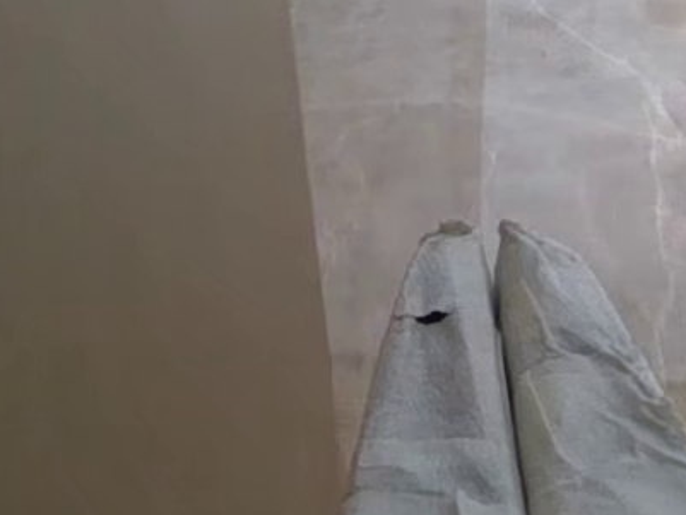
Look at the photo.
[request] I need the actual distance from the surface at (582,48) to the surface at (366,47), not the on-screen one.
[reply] It's about 0.25 m.
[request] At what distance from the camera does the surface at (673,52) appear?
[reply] Roughly 1.30 m.
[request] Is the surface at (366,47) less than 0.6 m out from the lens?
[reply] No
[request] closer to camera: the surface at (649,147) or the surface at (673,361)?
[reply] The surface at (673,361) is closer.
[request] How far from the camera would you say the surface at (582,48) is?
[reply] Its depth is about 1.31 m.
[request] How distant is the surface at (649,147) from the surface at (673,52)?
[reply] I'd say 0.18 m.
